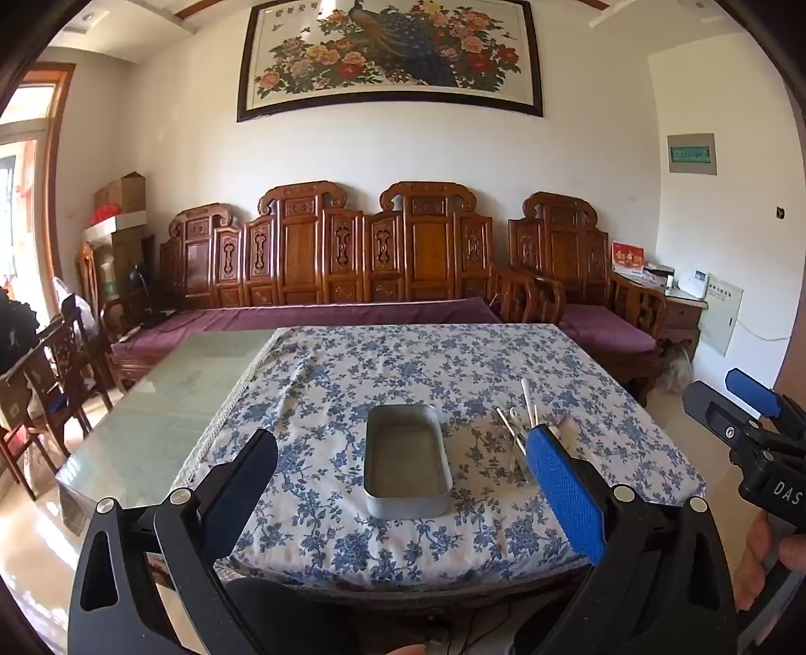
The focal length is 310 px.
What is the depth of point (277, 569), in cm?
30.2
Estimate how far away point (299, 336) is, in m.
0.95
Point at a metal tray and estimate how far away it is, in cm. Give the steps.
Location: (407, 474)
Edges: (364, 463), (447, 460)
Size in pixels = sqrt((447 - 364)^2 + (463 - 460)^2) = 83 px
Real size: about 13.5 cm
Depth = focal length * real size / size in pixels = 310 * 13.5 / 83 = 50.4 cm
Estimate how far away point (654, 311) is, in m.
1.22
